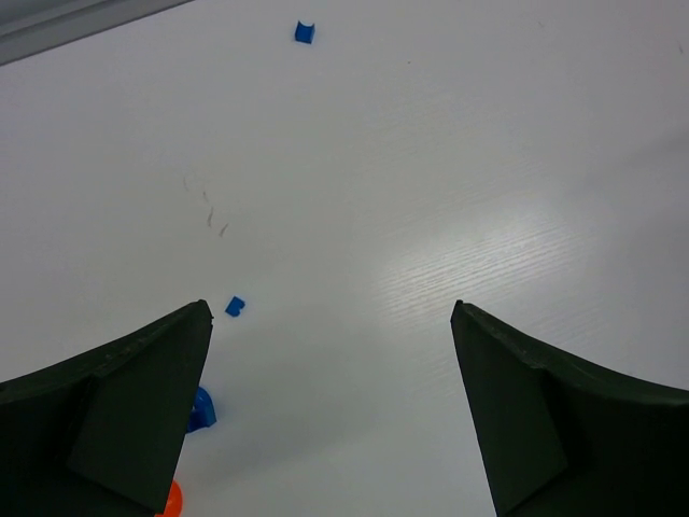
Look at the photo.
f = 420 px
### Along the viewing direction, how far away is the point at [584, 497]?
71 mm

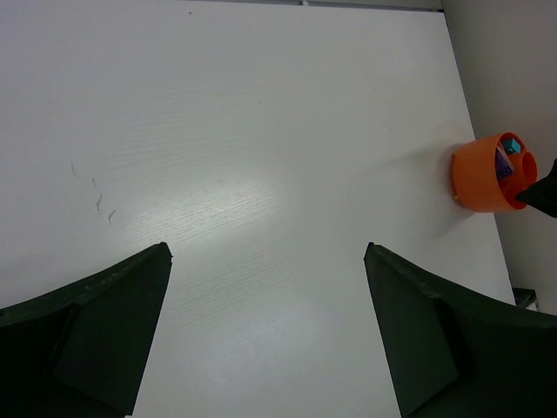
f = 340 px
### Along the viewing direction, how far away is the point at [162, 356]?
364 mm

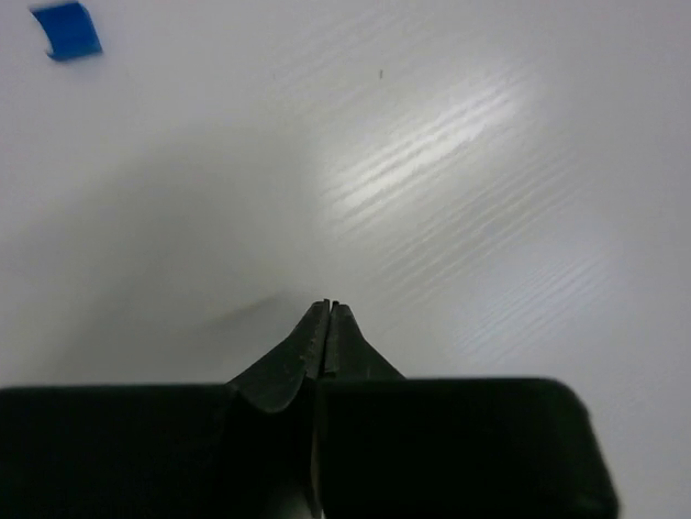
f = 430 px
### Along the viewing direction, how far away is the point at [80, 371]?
175 mm

